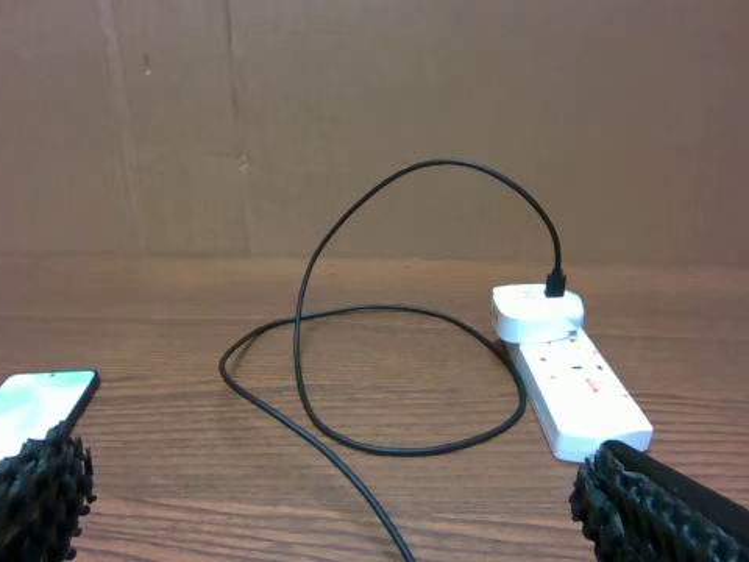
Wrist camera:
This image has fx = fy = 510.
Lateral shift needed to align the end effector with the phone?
The left/right gap between the gripper fingers and the phone measures 0.234 m to the left.

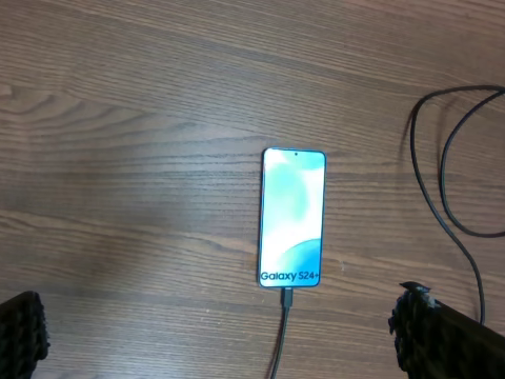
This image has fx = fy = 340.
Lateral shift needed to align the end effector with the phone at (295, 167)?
The left/right gap between the gripper fingers and the phone measures 0.096 m to the right.

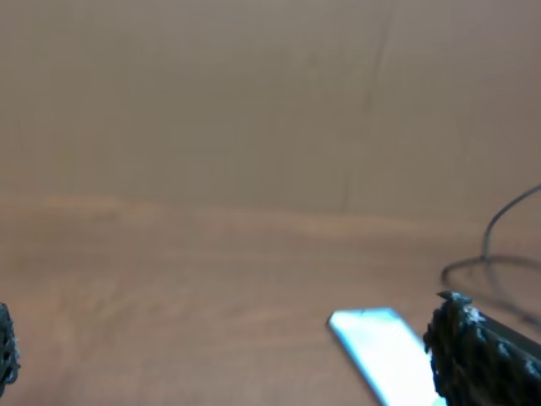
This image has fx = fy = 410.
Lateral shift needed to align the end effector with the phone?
The left/right gap between the gripper fingers and the phone measures 0.162 m to the right.

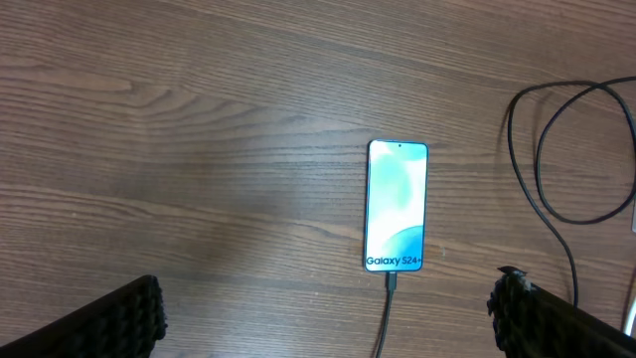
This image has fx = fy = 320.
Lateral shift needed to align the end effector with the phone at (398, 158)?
The left/right gap between the gripper fingers and the phone measures 0.096 m to the right.

